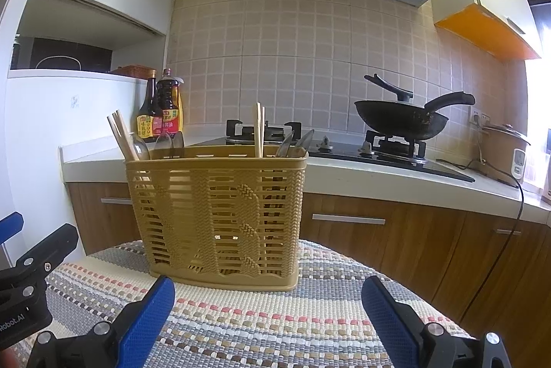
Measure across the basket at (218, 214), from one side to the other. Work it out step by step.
Actual span ≈ 16.3 cm
Edge pixels: (212, 287), (217, 145)
Span in the image = √((217 − 212)² + (287 − 145)²) = 142 px
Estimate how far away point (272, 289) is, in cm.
25.2
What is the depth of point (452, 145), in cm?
84.9
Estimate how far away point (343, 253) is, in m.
0.459
